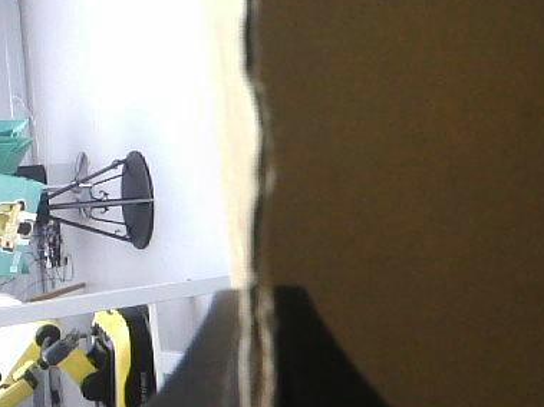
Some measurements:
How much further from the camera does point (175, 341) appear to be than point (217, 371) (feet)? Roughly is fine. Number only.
12
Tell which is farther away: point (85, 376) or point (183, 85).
point (85, 376)
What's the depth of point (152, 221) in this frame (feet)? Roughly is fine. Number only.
12
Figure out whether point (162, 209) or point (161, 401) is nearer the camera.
point (161, 401)
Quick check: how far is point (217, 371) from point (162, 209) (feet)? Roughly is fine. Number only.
11
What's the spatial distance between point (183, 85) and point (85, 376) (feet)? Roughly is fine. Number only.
6
